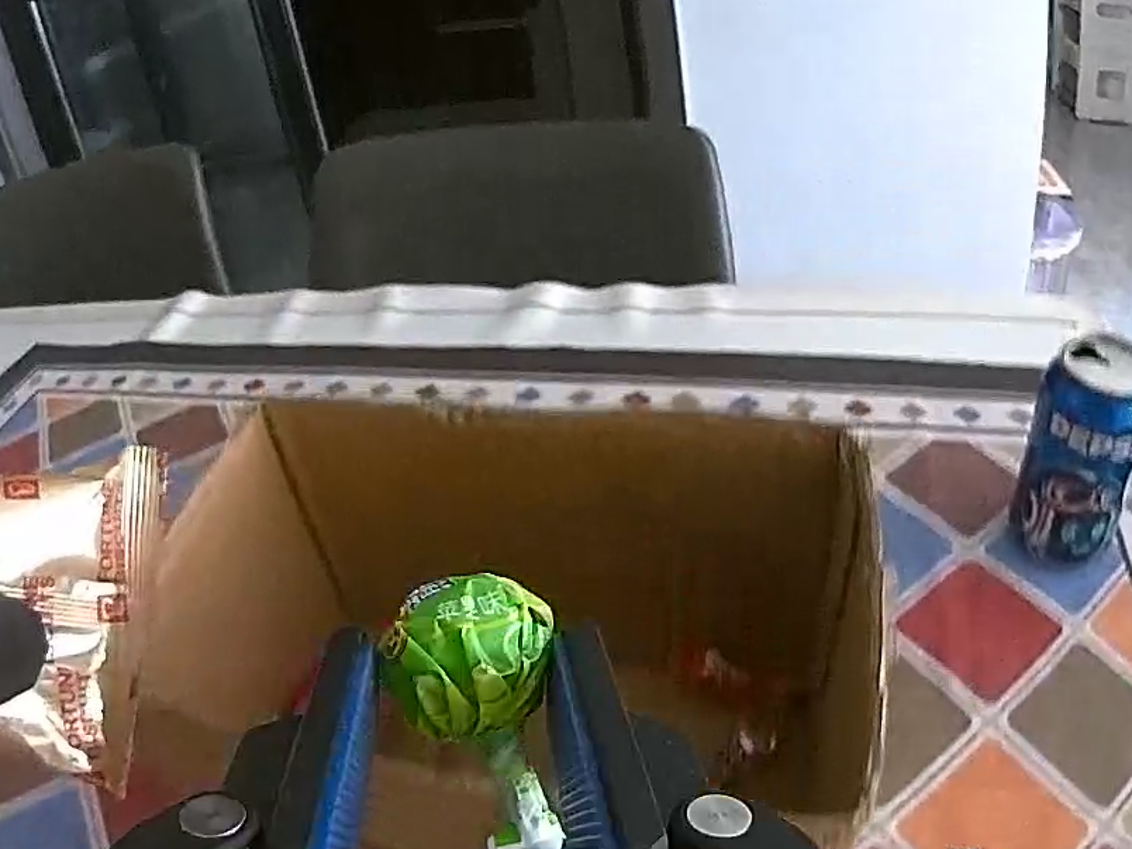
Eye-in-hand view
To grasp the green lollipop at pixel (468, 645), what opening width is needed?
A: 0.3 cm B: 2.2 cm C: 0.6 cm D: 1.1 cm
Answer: B
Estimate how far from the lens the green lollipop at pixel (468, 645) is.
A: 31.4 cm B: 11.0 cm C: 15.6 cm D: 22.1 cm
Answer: B
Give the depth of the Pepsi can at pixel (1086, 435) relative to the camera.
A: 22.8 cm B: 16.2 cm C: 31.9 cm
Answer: C
